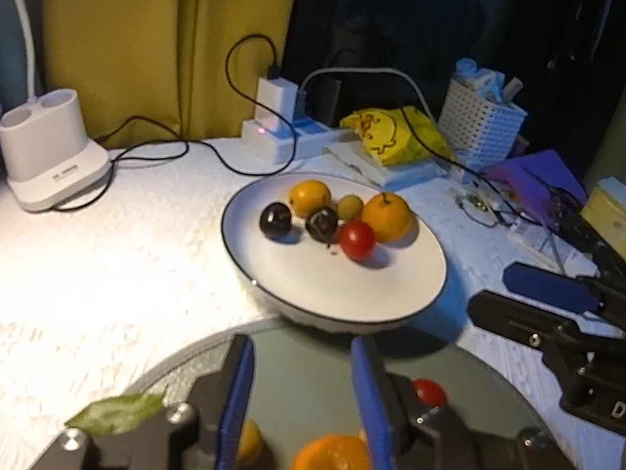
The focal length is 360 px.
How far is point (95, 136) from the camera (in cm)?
34.6
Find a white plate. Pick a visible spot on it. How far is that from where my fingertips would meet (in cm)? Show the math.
Where the fingertips would meet: pixel (298, 351), depth ≈ 13.1 cm
White plate: pixel (313, 284), depth ≈ 26.1 cm
Ahead = object depth − fingertip depth = 26.1 − 13.1 = 13.0 cm
Right of the fingertips ≈ 1.1 cm
Down from the fingertips ≈ -1.6 cm
Distance = √(ahead² + right² + down²) = √(13.0² + 1.1² + (-1.6)²) = 13.1 cm
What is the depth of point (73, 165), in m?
0.294
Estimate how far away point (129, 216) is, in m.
0.286
